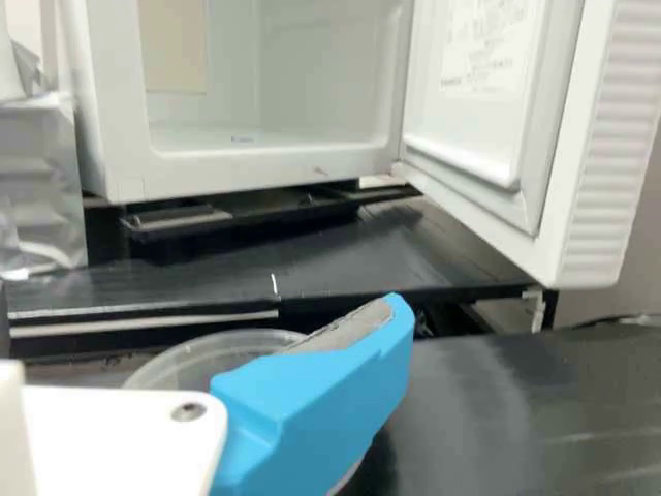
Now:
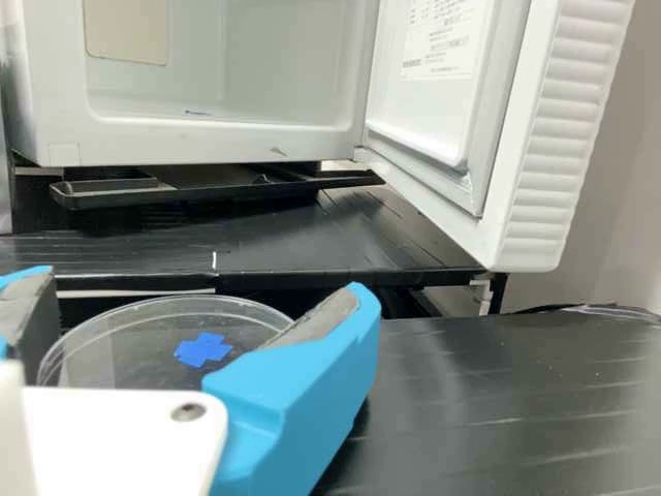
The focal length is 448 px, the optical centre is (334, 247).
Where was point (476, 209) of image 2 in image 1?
[532, 227]
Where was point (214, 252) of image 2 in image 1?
[272, 275]
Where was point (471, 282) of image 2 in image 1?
[523, 294]
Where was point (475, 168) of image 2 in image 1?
[528, 188]
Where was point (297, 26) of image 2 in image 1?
[332, 48]
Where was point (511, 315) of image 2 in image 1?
[569, 329]
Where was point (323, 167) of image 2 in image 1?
[362, 183]
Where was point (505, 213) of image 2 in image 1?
[563, 232]
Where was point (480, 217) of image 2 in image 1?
[536, 235]
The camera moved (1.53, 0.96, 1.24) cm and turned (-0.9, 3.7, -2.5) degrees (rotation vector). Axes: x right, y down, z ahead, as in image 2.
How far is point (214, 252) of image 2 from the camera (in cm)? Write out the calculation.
In image 1: (272, 275)
Lens distortion: small
With the camera's turn undone = (272, 275) rotated by (0.9, -3.7, 2.5) degrees = (241, 265)
Parallax in x = 241 - 214 = 27 px
Pixels from centre = 241 - 334 = -93 px
Depth = (focal length * move right - pixels from centre * move ahead) / parallax = (448 * 1.53 - (-93) * 1.24) / 27 = (685.44 - (-115.32)) / 27 = 800.76 / 27 = 29.7 cm
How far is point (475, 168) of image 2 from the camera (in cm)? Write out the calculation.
In image 1: (528, 188)
Lens distortion: small
With the camera's turn undone = (528, 188) rotated by (0.9, -3.7, 2.5) degrees = (497, 190)
Parallax in x = 497 - 475 = 22 px
Pixels from centre = 497 - 334 = 163 px
Depth = (focal length * move right - pixels from centre * move ahead) / parallax = (448 * 1.53 - 163 * 1.24) / 22 = (685.44 - 202.12) / 22 = 483.32 / 22 = 22.0 cm
